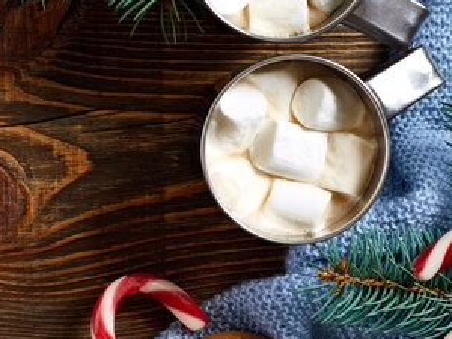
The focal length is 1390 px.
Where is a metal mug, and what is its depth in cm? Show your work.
Position in the image: (378, 107)
Edge pixels: (225, 210), (433, 62)
Span in the image = √((433 - 225)² + (210 - 62)²) = 255 px
Physical span ≈ 12.4 cm
Distance from the camera = focal length × physical span / span in the image = 1390 × 12.4 / 255 = 67.6 cm
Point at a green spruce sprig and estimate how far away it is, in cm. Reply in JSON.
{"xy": [395, 288], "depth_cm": 64.6}
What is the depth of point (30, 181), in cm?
73.5
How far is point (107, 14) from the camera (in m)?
0.72
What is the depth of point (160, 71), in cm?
73.0
